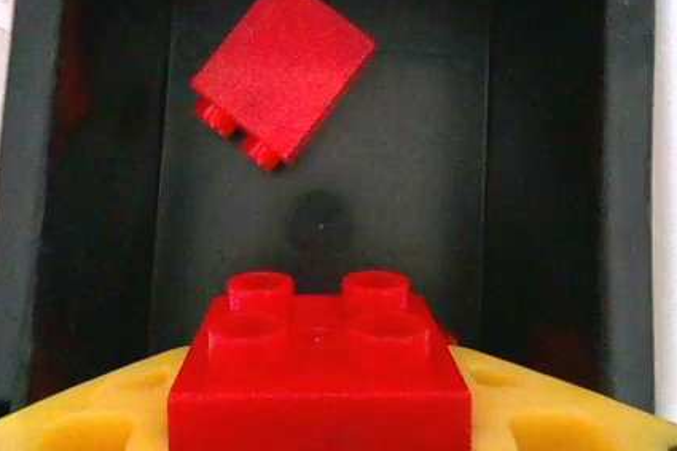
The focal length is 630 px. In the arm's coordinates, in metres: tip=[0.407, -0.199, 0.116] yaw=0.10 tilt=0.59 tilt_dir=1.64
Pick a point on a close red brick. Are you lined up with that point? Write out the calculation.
Close red brick: pixel (322, 432)
Spot straight below the gripper: (319, 383)
Gap right in the picture: about -0.001 m
Gap up in the picture: about 0.002 m
Picture right, in the arm's axes = (cos(yaw), sin(yaw)) = (cos(0.10), sin(0.10)) = (0.995, 0.100)
Picture up, in the arm's axes = (-sin(yaw), cos(yaw)) = (-0.100, 0.995)
Move = gap right * picture right + gap up * picture up = -0.001 * (0.995, 0.100) + 0.002 * (-0.100, 0.995) = (-0.001, 0.002) m
Goal = tip + move = (0.407, -0.199) + (-0.001, 0.002) = (0.406, -0.197) m
Length of the move = sqrt((-0.001)^2 + 0.002^2) = 0.002 m
Lined up (within 0.02 m)? 0.002 < 0.02, so yes
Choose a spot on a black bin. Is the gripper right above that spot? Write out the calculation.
Black bin: pixel (16, 161)
Spot straight below the gripper: (319, 383)
Gap right in the picture: about -0.055 m
Gap up in the picture: about 0.036 m
Picture right, in the arm's axes = (cos(yaw), sin(yaw)) = (cos(0.10), sin(0.10)) = (0.995, 0.100)
Picture up, in the arm's axes = (-sin(yaw), cos(yaw)) = (-0.100, 0.995)
Move = gap right * picture right + gap up * picture up = -0.055 * (0.995, 0.100) + 0.036 * (-0.100, 0.995) = (-0.058, 0.030) m
Goal = tip + move = (0.407, -0.199) + (-0.058, 0.030) = (0.349, -0.169) m
Length of the move = sqrt((-0.058)^2 + 0.030^2) = 0.065 m
Lined up (within 0.02 m)? 0.065 >= 0.02, so no
